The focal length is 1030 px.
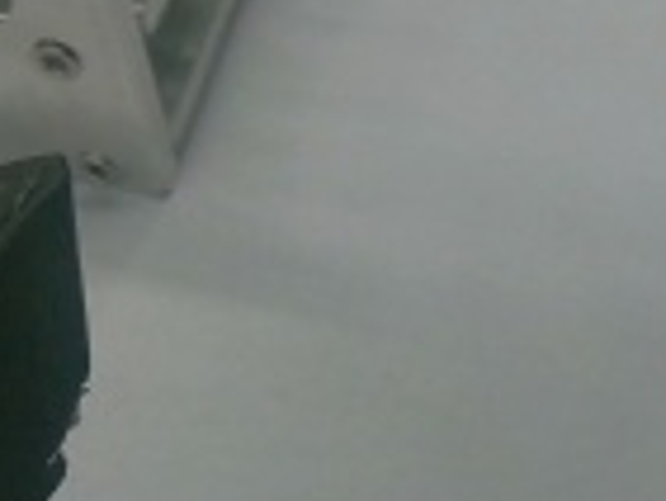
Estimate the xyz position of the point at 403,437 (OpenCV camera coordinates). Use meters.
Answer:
(0.012, 0.032, 0.177)

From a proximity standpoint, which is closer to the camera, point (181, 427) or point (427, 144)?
point (181, 427)

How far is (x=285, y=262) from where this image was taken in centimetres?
19.9

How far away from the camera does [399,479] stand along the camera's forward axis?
17.2 cm

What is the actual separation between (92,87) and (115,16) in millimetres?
20

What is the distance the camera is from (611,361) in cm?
18.3

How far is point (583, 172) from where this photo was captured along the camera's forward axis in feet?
0.682

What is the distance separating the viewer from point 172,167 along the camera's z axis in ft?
0.675

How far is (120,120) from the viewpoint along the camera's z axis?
19.4 cm

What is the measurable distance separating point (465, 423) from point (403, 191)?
0.052 metres

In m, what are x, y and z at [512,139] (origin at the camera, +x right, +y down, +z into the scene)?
(0.038, -0.023, 0.214)

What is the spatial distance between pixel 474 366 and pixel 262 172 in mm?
61

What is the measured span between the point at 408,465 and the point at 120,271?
6.8 cm

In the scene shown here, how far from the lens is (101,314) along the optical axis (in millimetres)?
195

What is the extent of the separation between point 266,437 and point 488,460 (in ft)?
0.125

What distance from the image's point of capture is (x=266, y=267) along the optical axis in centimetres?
19.9

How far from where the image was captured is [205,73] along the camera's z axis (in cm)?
22.0

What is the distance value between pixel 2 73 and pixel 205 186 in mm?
45

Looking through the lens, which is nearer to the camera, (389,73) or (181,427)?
(181,427)

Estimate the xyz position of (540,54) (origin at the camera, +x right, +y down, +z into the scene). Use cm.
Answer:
(4.7, -4.4, 22.8)
